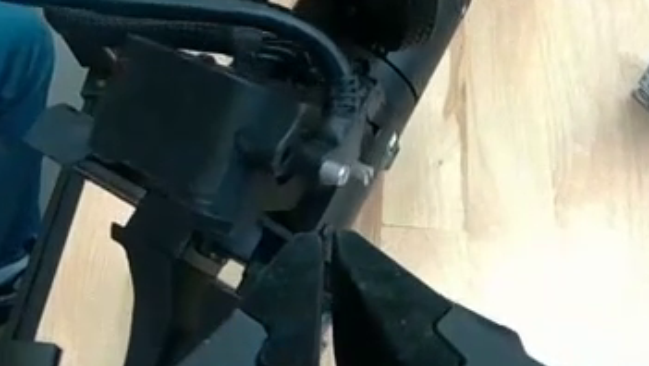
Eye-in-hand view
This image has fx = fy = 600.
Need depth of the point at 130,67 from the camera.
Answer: ~5.8 in.
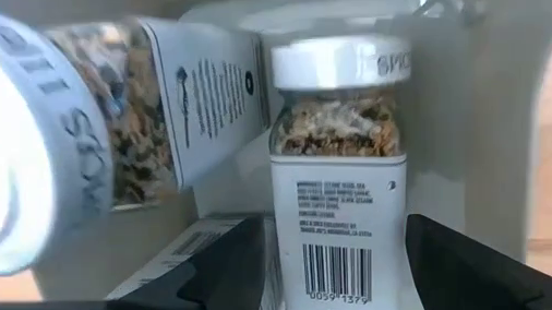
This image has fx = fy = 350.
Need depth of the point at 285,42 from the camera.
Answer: ~5.6 in.
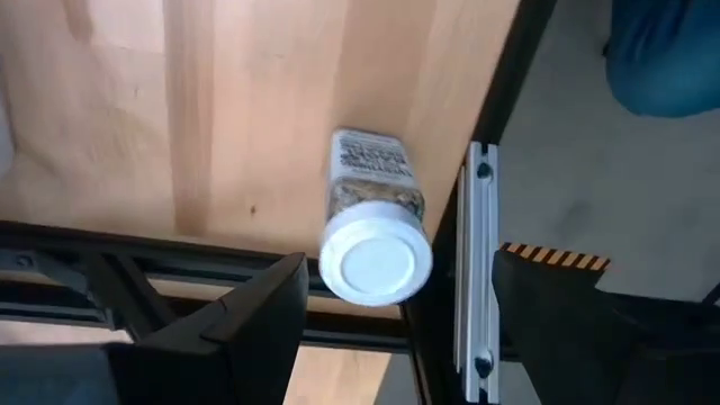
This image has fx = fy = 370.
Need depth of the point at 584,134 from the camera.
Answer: ~38.2 in.
